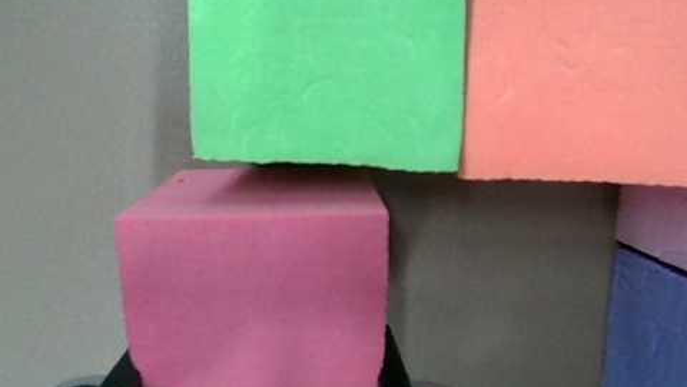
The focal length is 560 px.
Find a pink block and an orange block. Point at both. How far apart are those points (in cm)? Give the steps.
Pink block: pixel (255, 267), depth: about 11.8 cm
Orange block: pixel (614, 0), depth: about 11.4 cm
Difference across the image: about 9.3 cm
Depth difference = 11.8 - 11.4 = 0.4 cm
Distance = sqrt(difference across the image^2 + depth difference^2) = sqrt(9.3^2 + 0.4^2) = 9.3 cm
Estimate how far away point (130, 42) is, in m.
0.18
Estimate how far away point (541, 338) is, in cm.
18.1
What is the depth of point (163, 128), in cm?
18.3
